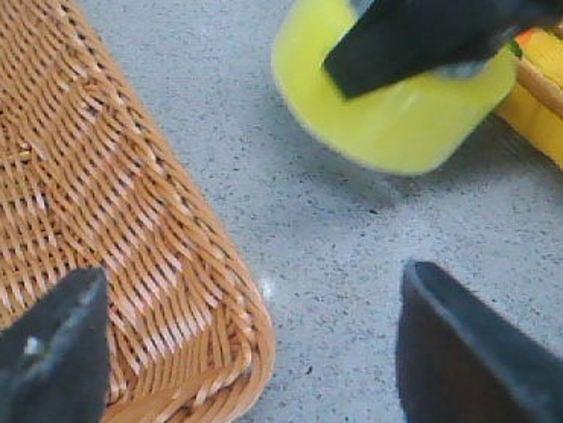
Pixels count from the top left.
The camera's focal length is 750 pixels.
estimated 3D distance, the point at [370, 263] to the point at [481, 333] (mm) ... 289
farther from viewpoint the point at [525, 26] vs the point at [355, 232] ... point at [355, 232]
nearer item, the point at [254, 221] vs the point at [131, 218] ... point at [131, 218]
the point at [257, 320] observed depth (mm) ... 261
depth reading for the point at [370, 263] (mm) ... 379
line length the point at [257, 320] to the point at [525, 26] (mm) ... 137
